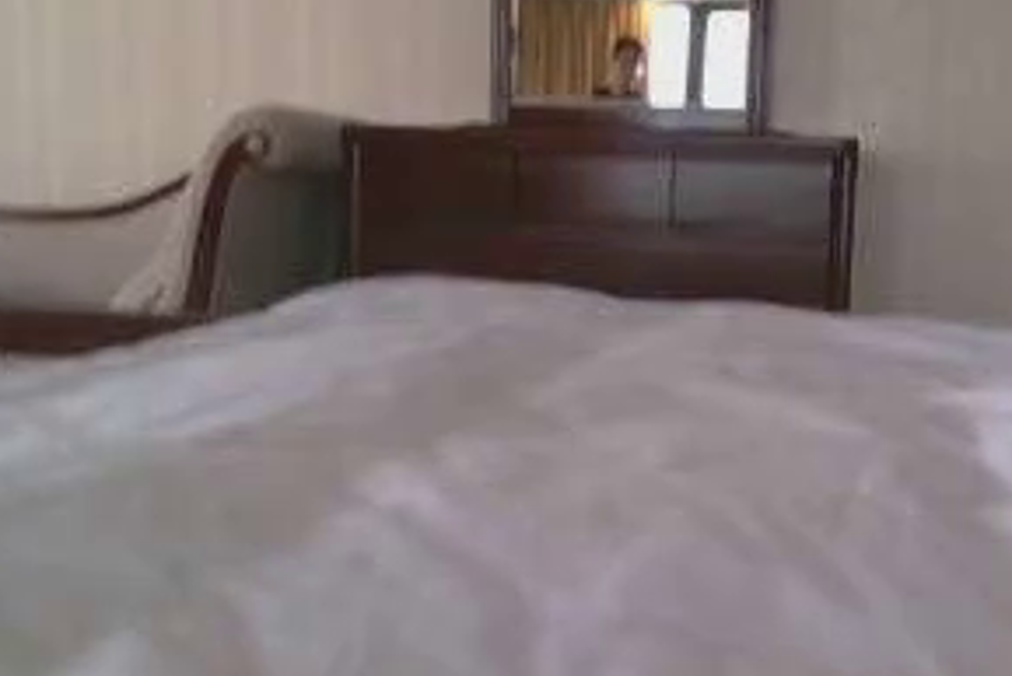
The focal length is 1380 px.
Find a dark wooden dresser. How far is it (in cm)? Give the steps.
Position in the image: (628, 211)
Endpoints: (351, 191), (847, 225)
Size in pixels = √((847 − 351)² + (225 − 191)²) = 497 px
Physical size ≈ 113.0 cm
Distance from the camera = focal length × physical size ÷ size in pixels = 1380 × 113.0 ÷ 497 = 313.8 cm
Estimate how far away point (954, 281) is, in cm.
346.8
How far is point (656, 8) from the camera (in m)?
3.400
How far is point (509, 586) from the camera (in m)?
0.490
